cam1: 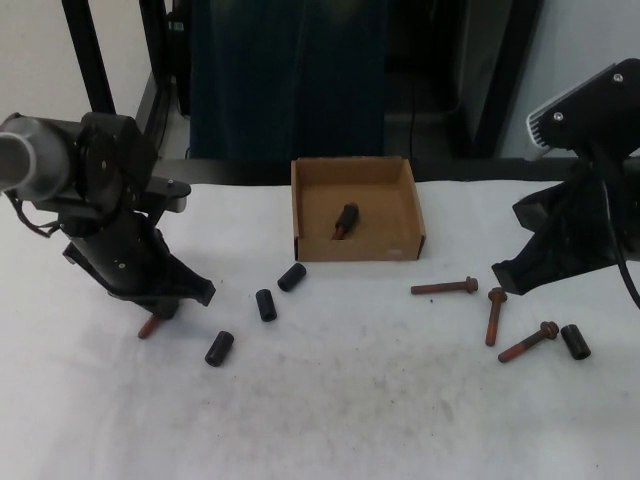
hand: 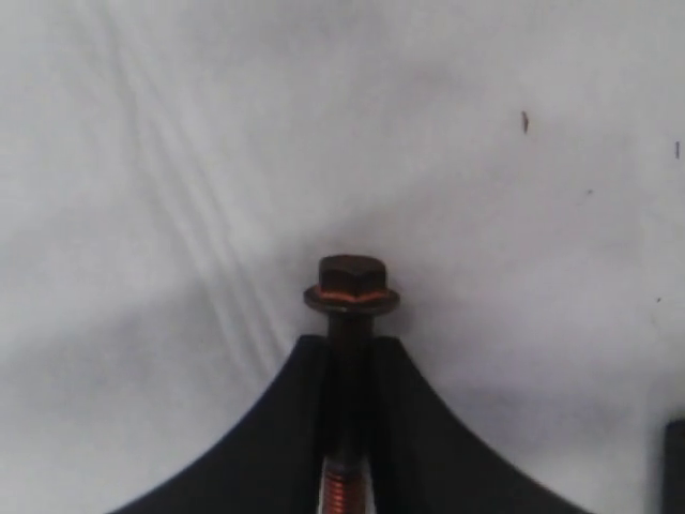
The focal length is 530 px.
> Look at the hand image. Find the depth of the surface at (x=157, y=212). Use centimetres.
11.8 centimetres
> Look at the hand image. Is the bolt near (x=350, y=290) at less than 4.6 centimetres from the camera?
no
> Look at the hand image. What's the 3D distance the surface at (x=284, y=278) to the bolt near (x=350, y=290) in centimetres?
2.4 centimetres
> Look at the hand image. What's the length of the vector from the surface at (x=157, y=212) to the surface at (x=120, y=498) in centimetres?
6.7 centimetres
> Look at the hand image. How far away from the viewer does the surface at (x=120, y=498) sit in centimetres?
12.3 centimetres
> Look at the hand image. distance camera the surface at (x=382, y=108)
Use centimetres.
12.0 centimetres
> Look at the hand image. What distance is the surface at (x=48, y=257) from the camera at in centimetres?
11.7 centimetres
